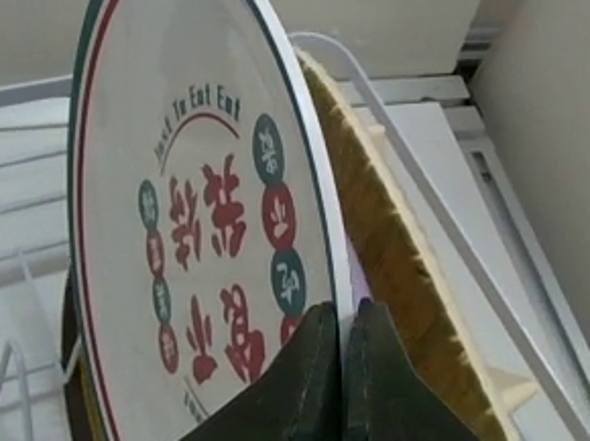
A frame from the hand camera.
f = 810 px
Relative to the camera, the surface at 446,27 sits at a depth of 55.2 cm.
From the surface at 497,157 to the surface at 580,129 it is 8.7 cm.
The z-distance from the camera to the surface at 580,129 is 48.5 cm.
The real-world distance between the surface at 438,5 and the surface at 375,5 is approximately 4.7 cm.
